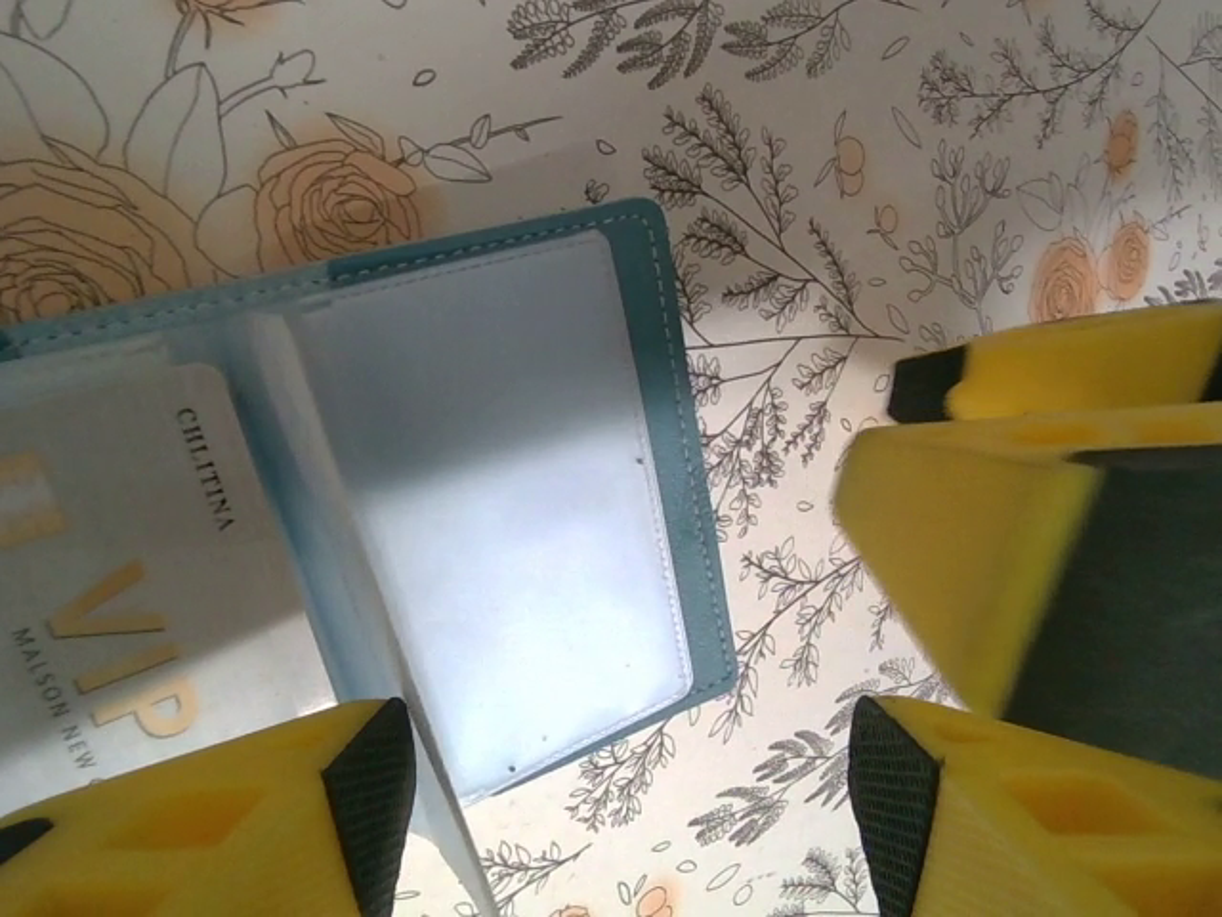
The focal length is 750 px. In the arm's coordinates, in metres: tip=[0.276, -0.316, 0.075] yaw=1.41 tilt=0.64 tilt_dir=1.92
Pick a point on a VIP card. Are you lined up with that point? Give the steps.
VIP card: at (115, 631)
Spot straight below the gripper: (482, 617)
Gap right in the picture ≈ -0.054 m
Gap up in the picture ≈ 0.010 m
Picture right, in the arm's axes = (cos(yaw), sin(yaw)) = (cos(1.41), sin(1.41)) = (0.160, 0.987)
Picture up, in the arm's axes = (-sin(yaw), cos(yaw)) = (-0.987, 0.160)
Move = gap right * picture right + gap up * picture up = -0.054 * (0.160, 0.987) + 0.010 * (-0.987, 0.160) = (-0.019, -0.052) m
Goal = tip + move = (0.276, -0.316) + (-0.019, -0.052) = (0.257, -0.368) m
Distance to move = sqrt((-0.019)^2 + (-0.052)^2) = 0.055 m
Lined up (within 0.02 m)? 0.055 >= 0.02, so no
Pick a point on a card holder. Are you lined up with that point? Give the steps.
Card holder: at (516, 497)
Spot straight below the gripper: (482, 617)
Gap right in the picture ≈ 0.007 m
Gap up in the picture ≈ 0.021 m
Picture right, in the arm's axes = (cos(yaw), sin(yaw)) = (cos(1.41), sin(1.41)) = (0.160, 0.987)
Picture up, in the arm's axes = (-sin(yaw), cos(yaw)) = (-0.987, 0.160)
Move = gap right * picture right + gap up * picture up = 0.007 * (0.160, 0.987) + 0.021 * (-0.987, 0.160) = (-0.020, 0.010) m
Goal = tip + move = (0.276, -0.316) + (-0.020, 0.010) = (0.256, -0.306) m
Distance to move = sqrt((-0.020)^2 + 0.010^2) = 0.022 m
Lined up (within 0.02 m)? 0.022 >= 0.02, so no
